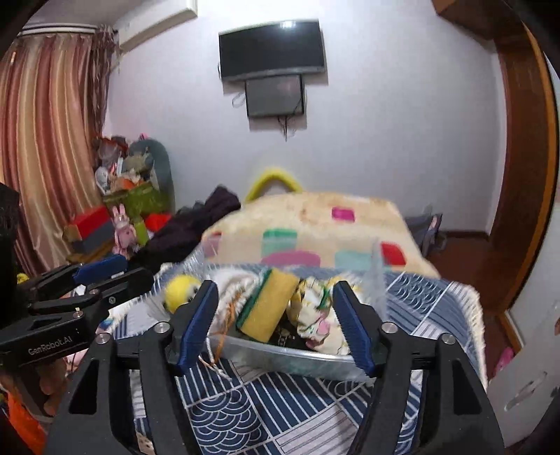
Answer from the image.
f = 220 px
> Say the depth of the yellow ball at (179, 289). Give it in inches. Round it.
8 in
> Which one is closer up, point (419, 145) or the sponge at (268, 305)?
the sponge at (268, 305)
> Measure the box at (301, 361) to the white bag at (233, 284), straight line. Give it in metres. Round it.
0.12 m
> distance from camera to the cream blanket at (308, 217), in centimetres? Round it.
74 cm
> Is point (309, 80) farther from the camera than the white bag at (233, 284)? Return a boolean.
true
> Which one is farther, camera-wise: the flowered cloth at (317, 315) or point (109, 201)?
point (109, 201)
